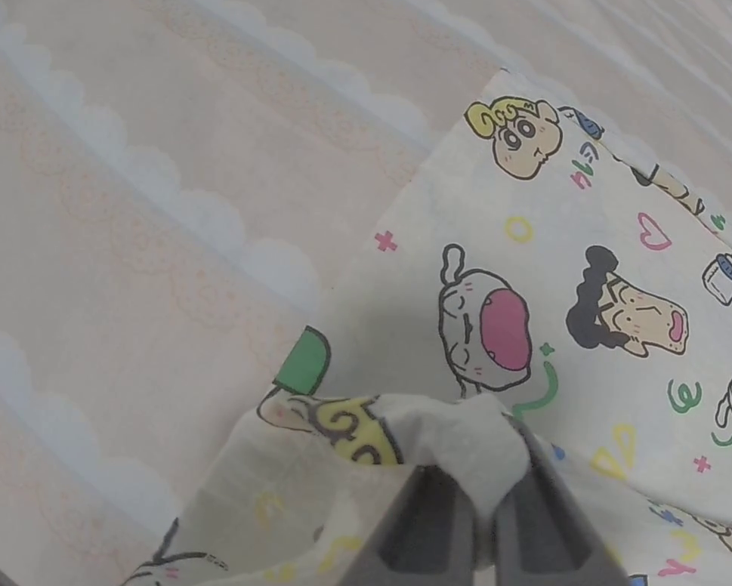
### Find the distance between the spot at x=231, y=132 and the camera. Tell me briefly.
Looks like 0.136 m.

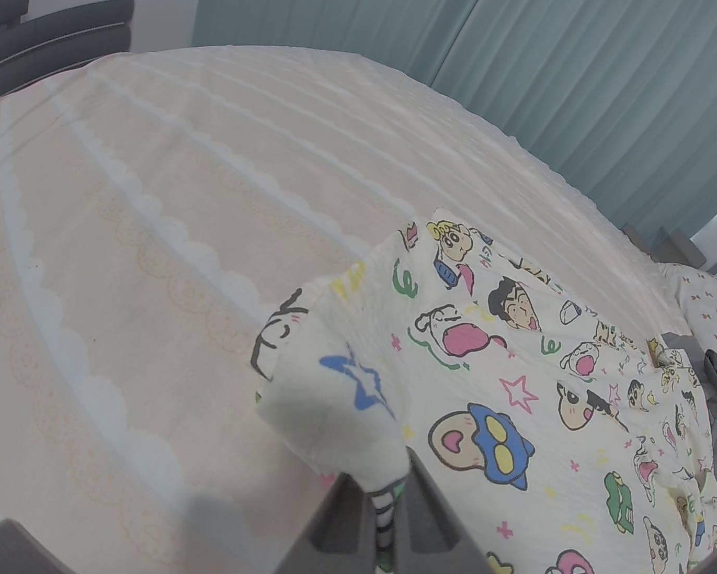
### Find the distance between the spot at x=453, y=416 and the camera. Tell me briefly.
Looks like 0.109 m.

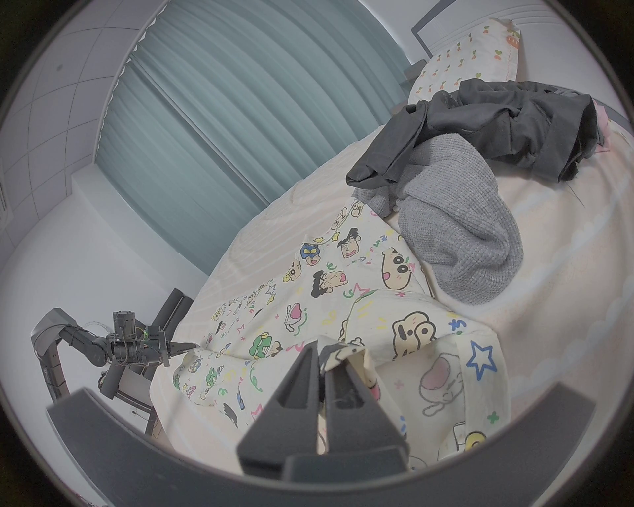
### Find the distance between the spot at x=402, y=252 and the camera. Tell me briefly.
Looks like 0.171 m.

